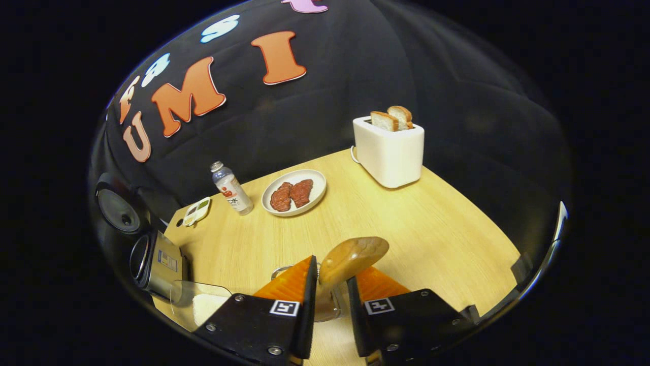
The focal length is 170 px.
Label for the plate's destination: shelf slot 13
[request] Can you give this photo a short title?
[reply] Breakfast Table with Robot Gripper
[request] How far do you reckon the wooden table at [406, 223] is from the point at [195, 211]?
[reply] Estimated: 74.0 cm.
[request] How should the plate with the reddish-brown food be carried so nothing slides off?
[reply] Keep it level.
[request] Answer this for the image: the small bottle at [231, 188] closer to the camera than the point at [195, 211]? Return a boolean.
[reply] true
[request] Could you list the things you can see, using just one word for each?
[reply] Table, toaster, bread, plate, bottle, letters, gripper
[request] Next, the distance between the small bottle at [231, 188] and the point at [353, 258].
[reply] Looks like 41.4 cm.
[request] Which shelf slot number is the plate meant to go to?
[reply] The plate is meant to go to shelf slot 13.
